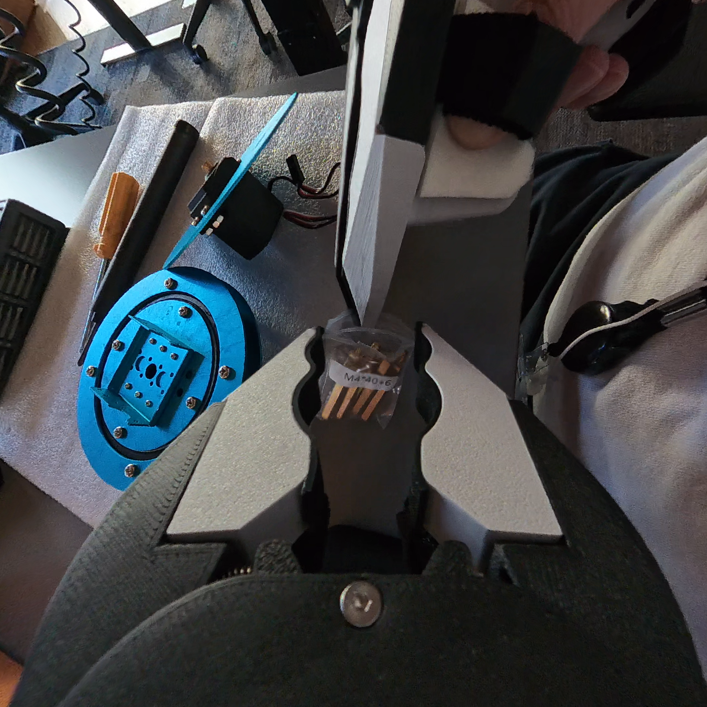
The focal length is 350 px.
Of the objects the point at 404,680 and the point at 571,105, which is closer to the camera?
the point at 404,680

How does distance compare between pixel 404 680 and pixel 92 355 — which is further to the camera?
pixel 92 355

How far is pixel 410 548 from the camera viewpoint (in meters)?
0.144

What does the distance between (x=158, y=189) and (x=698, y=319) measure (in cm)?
32.0

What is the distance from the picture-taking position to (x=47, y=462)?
25.9cm

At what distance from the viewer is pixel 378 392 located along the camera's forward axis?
0.143 meters

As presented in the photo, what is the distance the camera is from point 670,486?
11.6 cm

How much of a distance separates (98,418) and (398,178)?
0.668ft

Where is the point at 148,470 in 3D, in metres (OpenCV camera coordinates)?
(-0.044, 0.025, 0.077)

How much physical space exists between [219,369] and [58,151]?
1.241 feet

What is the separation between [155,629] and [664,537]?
15.5 cm

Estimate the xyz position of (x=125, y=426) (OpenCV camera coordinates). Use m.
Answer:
(-0.119, 0.039, 0.190)

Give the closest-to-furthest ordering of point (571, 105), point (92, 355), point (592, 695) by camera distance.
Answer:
point (592, 695) → point (571, 105) → point (92, 355)

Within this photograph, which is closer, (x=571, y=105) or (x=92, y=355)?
(x=571, y=105)

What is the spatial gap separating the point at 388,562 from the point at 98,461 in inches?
6.31

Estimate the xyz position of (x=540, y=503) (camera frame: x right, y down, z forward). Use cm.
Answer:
(3.7, 2.9, 6.5)

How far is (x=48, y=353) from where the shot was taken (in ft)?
0.950

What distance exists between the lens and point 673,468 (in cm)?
11.6

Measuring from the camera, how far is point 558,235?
0.874 feet

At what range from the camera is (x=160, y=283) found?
205 millimetres

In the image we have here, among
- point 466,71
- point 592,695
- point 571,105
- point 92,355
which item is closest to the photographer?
point 592,695

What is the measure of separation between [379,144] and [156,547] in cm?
10.5

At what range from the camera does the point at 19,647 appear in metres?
0.231
